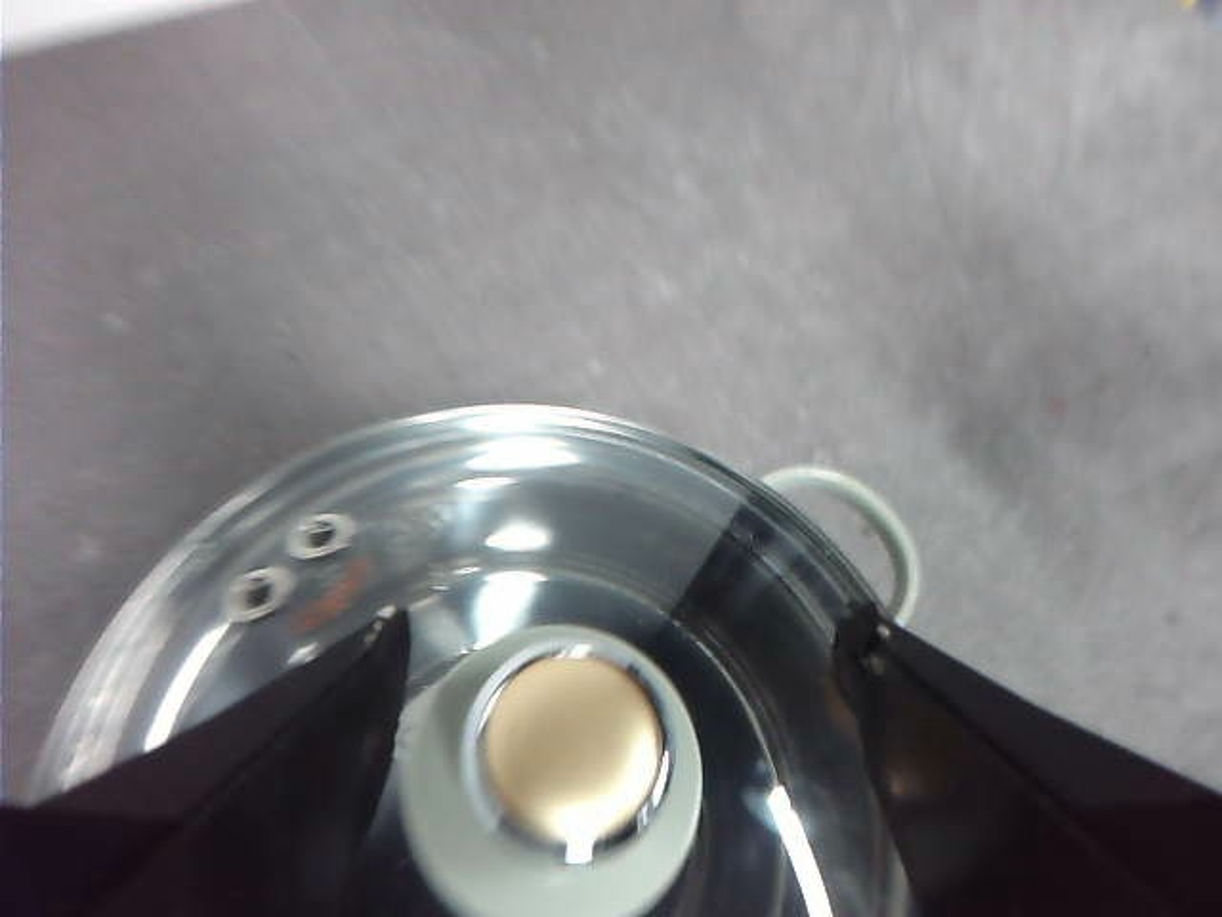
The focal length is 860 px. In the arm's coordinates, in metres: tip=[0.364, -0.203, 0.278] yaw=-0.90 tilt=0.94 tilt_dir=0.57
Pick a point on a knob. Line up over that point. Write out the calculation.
Knob: at (569, 755)
Going straight down, the gripper lands at: (587, 747)
Error right in the image ≈ -0.003 m
Error up in the image ≈ -0.001 m
Image right, in the arm's axes = (cos(yaw), sin(yaw)) = (cos(-0.90), sin(-0.90)) = (0.622, -0.783)
Image up, in the arm's axes = (-sin(yaw), cos(yaw)) = (0.783, 0.622)
Move = error right × image right + error up × image up = -0.003 × (0.622, -0.783) + (-0.001) × (0.783, 0.622) = (-0.003, 0.002) m
New position = tip + move = (0.364, -0.203) + (-0.003, 0.002) = (0.361, -0.201) m
Length of the move = √((-0.003)² + 0.002²) = 0.004 m
Lined up before the move (within 0.02 m)? 0.004 < 0.02, so yes
